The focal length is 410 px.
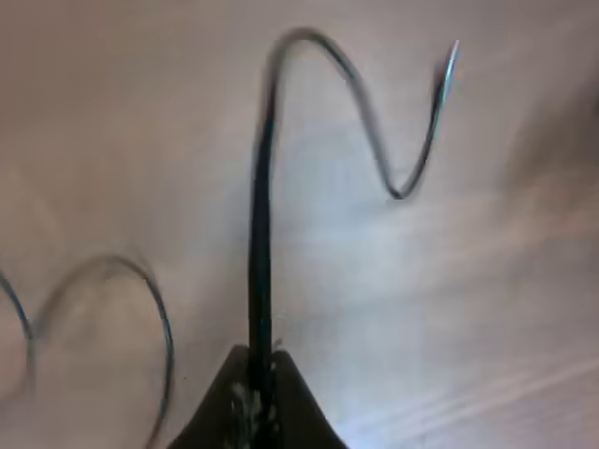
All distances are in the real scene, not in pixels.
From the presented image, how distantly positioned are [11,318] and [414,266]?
383 millimetres

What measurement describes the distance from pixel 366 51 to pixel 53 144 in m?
0.314

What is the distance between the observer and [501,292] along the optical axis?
378mm

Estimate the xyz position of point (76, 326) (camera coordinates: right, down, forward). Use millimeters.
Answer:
(-211, 96, 365)

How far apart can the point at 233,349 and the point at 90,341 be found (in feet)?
0.450

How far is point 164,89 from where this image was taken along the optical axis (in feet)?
1.250

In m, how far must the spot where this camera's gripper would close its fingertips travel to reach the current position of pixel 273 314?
0.281

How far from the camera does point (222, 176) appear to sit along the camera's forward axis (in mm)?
378

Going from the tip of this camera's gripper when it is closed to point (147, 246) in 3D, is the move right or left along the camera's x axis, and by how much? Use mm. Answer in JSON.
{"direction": "left", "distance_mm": 134}

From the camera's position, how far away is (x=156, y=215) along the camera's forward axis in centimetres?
37.4

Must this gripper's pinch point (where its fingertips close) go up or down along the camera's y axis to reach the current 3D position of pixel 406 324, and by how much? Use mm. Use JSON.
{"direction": "down", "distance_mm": 57}

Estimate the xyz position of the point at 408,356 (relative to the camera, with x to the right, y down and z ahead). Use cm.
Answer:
(9.7, 11.9, 37.3)

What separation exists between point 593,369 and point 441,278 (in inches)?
6.04

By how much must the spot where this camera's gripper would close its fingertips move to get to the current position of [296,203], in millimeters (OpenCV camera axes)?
(5, -53, 283)

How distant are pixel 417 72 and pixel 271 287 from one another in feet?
0.794

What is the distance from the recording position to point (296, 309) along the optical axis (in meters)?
0.372

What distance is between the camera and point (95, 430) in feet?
1.182

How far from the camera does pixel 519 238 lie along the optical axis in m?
0.381

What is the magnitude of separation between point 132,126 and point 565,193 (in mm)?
406

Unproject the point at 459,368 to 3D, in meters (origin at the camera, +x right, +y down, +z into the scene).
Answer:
(0.143, 0.129, 0.373)

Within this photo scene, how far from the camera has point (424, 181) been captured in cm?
38.2

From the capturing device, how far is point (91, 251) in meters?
0.370
